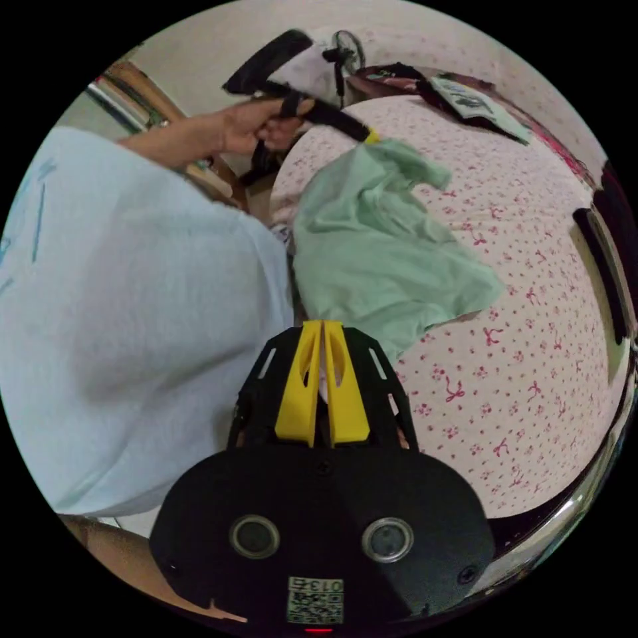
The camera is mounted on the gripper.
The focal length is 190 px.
Can you tell if point 410,230 is more than 33cm away from the camera? Yes or no?
Answer: No.
Determine whether point 430,220 is positioned at a distance of less than 33cm from the camera. Yes or no?
Answer: Yes.
From the camera, how far is point 403,203? Answer in a sentence.
Answer: The camera is separated from point 403,203 by 24.4cm.
From this vantage point, how far off is point 449,239? Answer in a sentence.
Answer: The picture puts point 449,239 at a depth of 21.8cm.
Need depth of point 391,202 from the camera. Answer in a sentence.
Answer: By my estimate, point 391,202 is 24.7cm from the camera.
